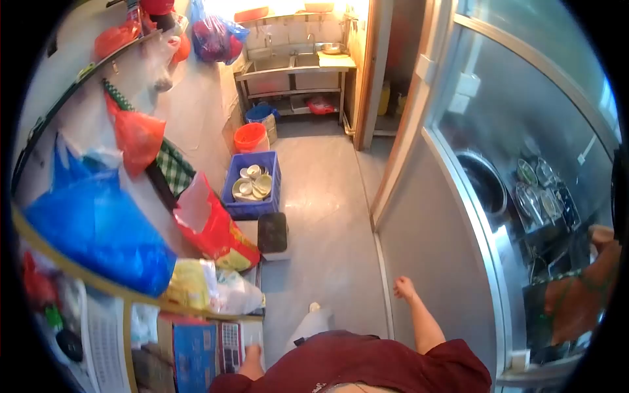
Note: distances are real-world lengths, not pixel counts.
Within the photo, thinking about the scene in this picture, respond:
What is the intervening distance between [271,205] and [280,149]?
0.780 metres

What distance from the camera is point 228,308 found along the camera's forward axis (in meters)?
0.640

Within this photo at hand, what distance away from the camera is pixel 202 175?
83.3 cm

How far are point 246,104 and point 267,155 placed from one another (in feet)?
2.193

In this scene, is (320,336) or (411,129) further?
(411,129)

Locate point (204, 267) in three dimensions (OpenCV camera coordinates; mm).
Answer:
(-379, 240, 553)

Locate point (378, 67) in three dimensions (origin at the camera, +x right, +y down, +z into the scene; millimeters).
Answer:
(444, -954, 1248)

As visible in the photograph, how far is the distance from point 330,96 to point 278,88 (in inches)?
23.49

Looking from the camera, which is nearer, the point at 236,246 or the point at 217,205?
the point at 217,205

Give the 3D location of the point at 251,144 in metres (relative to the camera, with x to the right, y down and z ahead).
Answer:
(-0.620, -0.459, 1.724)

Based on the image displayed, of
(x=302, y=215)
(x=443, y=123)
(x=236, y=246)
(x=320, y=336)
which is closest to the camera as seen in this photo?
(x=320, y=336)

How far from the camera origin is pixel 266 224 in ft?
4.642

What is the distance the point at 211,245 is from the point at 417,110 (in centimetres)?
101.8

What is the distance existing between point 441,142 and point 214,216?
934mm

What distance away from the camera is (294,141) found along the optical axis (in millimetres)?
2053

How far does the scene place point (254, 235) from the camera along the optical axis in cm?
136.4

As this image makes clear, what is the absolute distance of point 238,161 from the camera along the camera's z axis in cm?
167.8

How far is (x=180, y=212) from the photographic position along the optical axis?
2.267 feet

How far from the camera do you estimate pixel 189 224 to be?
2.249 ft

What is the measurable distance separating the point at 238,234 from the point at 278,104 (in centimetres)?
168.1

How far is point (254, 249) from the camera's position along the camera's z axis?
1.204m

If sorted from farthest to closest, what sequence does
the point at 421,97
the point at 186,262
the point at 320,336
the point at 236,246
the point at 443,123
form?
the point at 236,246 > the point at 443,123 > the point at 421,97 > the point at 186,262 > the point at 320,336

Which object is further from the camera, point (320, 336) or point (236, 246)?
point (236, 246)
